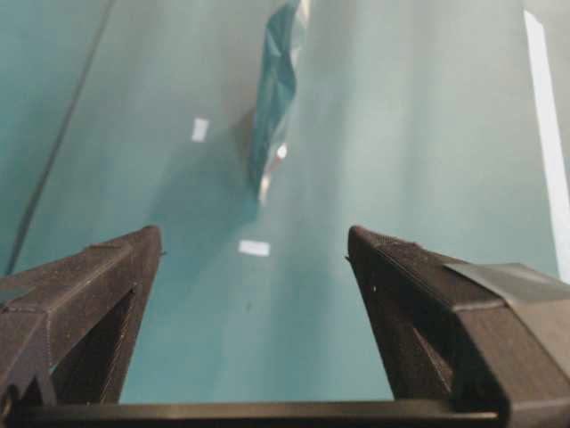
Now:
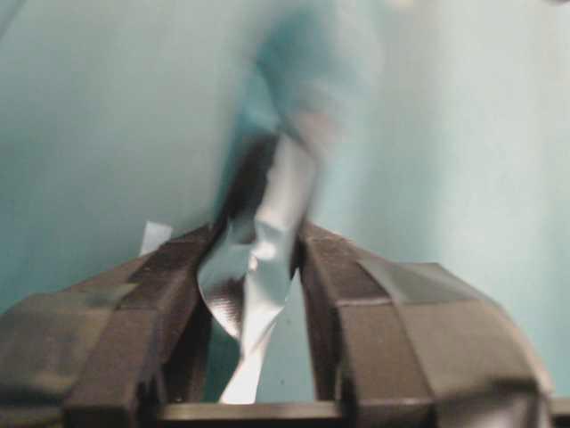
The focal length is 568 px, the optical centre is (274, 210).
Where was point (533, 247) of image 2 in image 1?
[390, 149]
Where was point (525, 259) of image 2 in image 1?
[385, 154]
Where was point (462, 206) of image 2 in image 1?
[359, 130]
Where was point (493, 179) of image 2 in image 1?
[376, 119]
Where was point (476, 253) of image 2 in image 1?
[362, 150]
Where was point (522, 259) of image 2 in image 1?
[384, 153]
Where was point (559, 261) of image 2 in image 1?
[402, 155]
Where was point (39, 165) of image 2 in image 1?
[169, 111]
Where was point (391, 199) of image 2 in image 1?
[325, 127]
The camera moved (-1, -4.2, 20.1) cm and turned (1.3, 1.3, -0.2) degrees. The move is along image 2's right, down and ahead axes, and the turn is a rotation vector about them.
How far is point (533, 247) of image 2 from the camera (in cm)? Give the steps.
Match in image 1: (390, 149)
Lens distortion: small
With the camera's turn undone = (390, 149) rotated by (-1.3, -1.3, 0.2) degrees = (377, 163)
Parallax in x = 377 - 533 = -156 px
Pixels from centre = 377 - 274 = 103 px
Depth = (focal length × move right - pixels from centre × move ahead) / parallax = (568 × (-1) - 103 × 20.1) / (-156) = (-568 - 2070.3) / (-156) = -2638.3 / (-156) = 16.9 cm
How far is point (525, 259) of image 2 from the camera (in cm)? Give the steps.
Match in image 1: (385, 154)
Lens distortion: small
With the camera's turn undone = (385, 154) rotated by (-1.3, -1.3, 0.2) degrees = (372, 168)
Parallax in x = 372 - 525 = -153 px
Pixels from centre = 372 - 274 = 98 px
Depth = (focal length × move right - pixels from centre × move ahead) / parallax = (568 × (-1) - 98 × 20.1) / (-153) = (-568 - 1969.8) / (-153) = -2537.8 / (-153) = 16.6 cm
